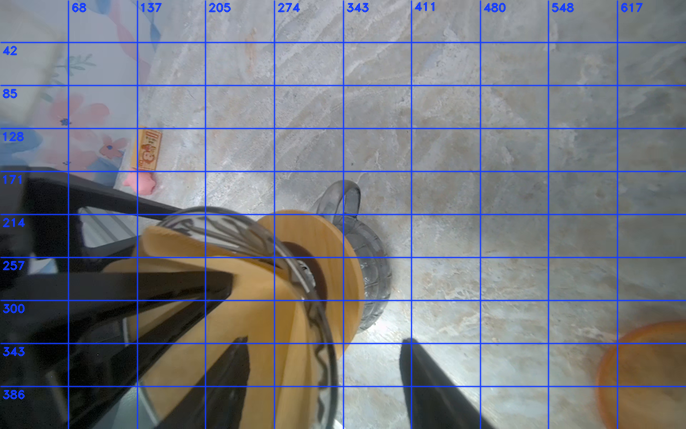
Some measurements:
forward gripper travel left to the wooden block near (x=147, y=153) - 12.4in
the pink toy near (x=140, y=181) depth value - 14.6in
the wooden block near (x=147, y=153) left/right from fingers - left 10.7in
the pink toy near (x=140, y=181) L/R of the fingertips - left
